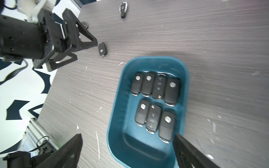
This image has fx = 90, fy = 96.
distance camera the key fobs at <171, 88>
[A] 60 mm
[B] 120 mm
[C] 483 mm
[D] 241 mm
[D] 241 mm
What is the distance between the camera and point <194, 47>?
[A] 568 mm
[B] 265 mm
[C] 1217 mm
[B] 265 mm
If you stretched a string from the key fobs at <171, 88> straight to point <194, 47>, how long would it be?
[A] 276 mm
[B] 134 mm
[B] 134 mm
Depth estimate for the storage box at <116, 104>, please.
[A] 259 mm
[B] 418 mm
[A] 259 mm
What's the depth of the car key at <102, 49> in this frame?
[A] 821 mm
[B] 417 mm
[B] 417 mm
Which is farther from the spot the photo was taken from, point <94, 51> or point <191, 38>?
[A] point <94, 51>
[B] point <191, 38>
[A] point <94, 51>
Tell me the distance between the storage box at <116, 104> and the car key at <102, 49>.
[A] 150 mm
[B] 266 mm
[B] 266 mm
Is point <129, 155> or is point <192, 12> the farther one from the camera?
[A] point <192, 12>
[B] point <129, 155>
[A] point <192, 12>
